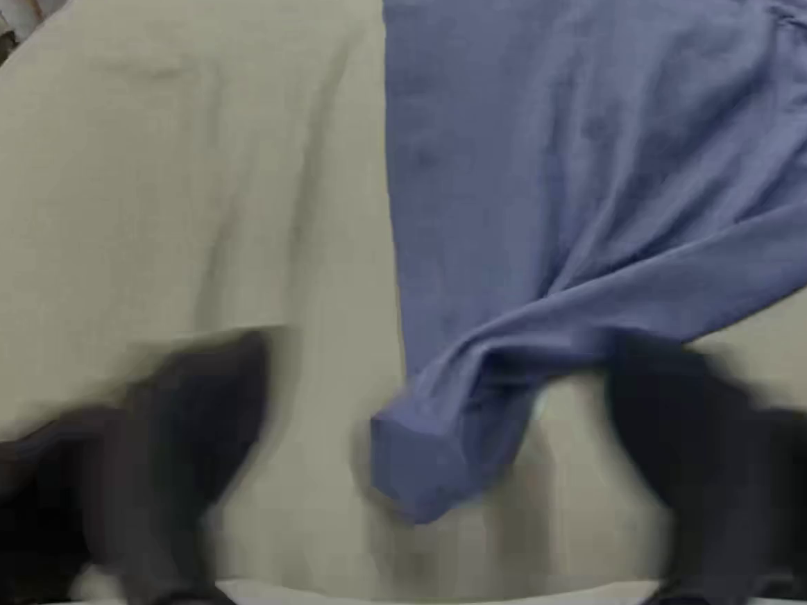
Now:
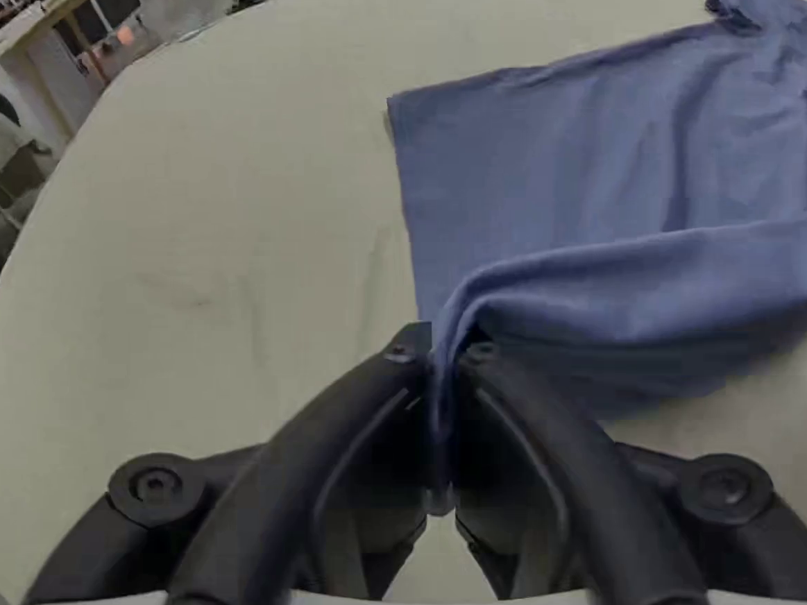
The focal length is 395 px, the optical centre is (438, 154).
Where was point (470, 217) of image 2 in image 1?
[447, 15]
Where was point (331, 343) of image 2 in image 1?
[291, 88]
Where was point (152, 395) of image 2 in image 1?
[84, 152]
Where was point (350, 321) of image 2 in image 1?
[315, 73]
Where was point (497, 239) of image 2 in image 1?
[470, 27]
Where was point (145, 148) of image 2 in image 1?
out of view
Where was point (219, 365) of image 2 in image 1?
[167, 115]
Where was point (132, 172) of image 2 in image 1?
[118, 11]
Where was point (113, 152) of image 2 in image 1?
[100, 4]
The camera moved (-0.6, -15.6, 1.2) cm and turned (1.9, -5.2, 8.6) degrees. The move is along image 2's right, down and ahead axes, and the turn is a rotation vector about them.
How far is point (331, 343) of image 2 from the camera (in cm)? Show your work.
Match in image 1: (291, 88)
Lens distortion: too large to triangulate
Depth by eye ≈ 25.2 cm
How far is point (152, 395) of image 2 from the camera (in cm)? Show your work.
Match in image 1: (84, 152)
Lens distortion: too large to triangulate
Depth by eye ≈ 23.0 cm
